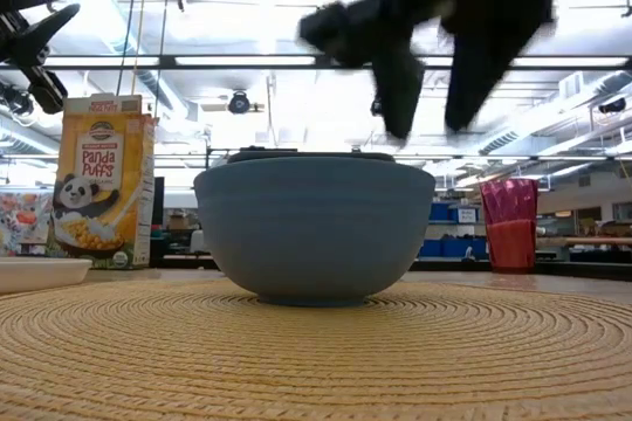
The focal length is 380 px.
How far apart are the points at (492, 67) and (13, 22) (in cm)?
50.1
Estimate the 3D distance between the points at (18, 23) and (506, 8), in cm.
50.2
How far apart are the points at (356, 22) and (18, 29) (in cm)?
42.3
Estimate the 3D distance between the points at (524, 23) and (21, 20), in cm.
51.6
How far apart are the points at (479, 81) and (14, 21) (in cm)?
50.0
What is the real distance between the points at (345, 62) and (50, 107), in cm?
33.0
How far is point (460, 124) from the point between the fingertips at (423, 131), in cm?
2.0
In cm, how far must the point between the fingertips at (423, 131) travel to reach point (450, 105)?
2.0
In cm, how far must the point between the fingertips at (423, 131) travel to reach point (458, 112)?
2.2
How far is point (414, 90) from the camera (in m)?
0.227
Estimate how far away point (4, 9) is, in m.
0.360
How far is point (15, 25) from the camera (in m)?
0.441
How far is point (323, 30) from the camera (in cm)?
27.4
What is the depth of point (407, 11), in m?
0.226
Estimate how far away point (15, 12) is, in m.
0.443
